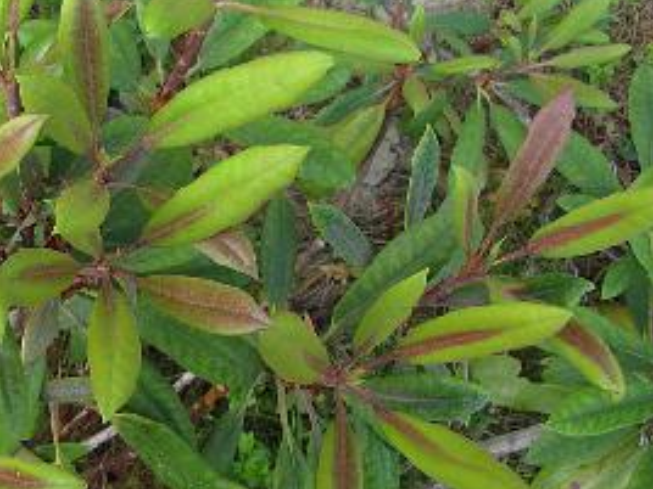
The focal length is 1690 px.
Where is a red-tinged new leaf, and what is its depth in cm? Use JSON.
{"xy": [481, 332], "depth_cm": 108.4}
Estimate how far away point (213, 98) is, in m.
0.996
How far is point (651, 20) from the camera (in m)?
2.049
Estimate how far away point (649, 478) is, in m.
1.392
